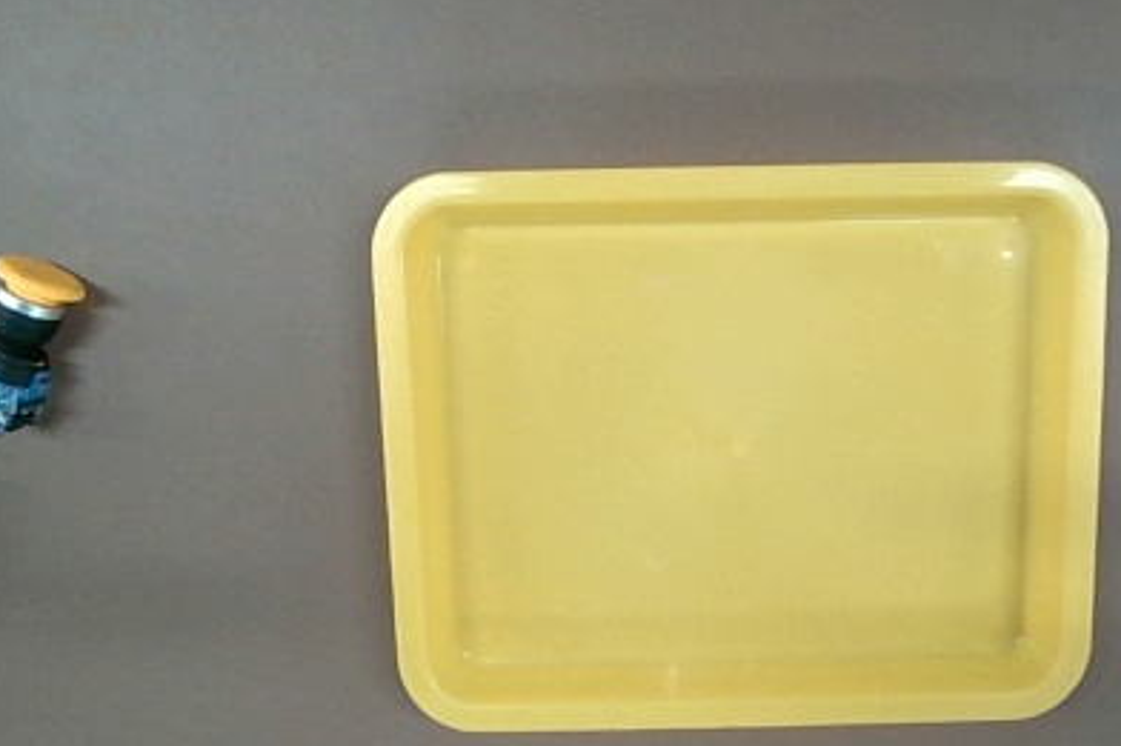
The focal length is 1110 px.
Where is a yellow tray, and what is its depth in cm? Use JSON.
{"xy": [742, 435], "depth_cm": 53.7}
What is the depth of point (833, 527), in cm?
54.4
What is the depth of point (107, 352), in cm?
53.0
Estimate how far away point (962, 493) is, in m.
0.541
